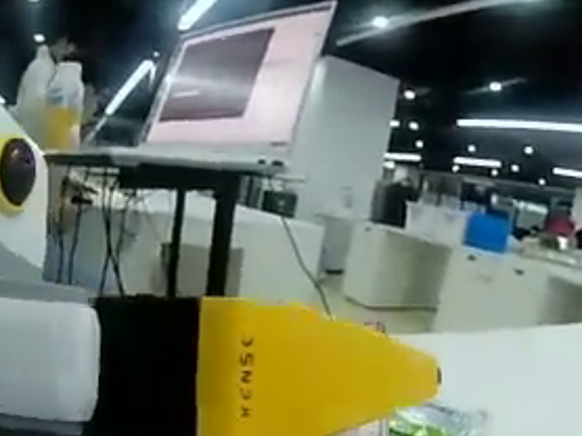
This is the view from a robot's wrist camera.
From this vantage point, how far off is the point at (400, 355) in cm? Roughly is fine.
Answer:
That's 8 cm.
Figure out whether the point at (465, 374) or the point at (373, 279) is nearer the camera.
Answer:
The point at (465, 374), by the look of it.
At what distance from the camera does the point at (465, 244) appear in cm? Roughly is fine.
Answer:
The point at (465, 244) sits about 298 cm away.
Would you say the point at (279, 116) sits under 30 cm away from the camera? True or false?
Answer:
False
